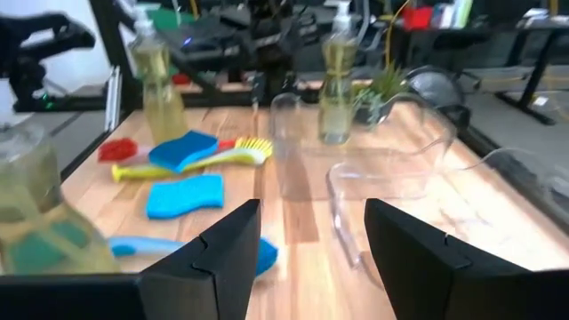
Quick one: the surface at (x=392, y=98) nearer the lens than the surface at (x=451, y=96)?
Yes
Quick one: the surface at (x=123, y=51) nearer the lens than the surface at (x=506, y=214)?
No
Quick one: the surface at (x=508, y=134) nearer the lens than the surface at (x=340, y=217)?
No
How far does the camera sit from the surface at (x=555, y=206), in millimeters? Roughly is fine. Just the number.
397
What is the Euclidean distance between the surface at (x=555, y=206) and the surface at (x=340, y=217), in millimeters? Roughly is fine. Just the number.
300
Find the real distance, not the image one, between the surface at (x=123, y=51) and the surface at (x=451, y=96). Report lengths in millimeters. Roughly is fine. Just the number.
2020
